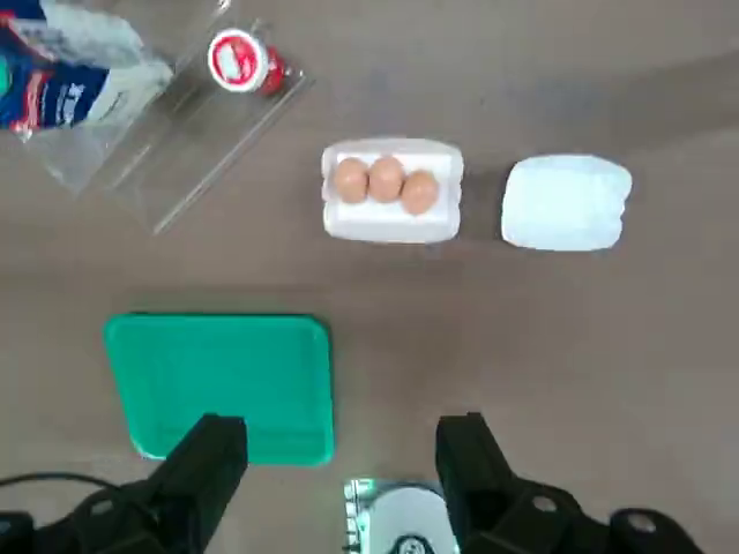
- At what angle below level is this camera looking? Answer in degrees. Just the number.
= 69
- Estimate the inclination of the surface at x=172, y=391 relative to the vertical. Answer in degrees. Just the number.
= 88
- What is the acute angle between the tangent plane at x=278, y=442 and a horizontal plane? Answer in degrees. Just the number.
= 24
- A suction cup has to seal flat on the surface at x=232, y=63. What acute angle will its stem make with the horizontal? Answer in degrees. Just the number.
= 84
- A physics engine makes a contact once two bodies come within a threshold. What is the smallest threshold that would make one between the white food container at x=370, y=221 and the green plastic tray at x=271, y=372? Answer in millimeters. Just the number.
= 128
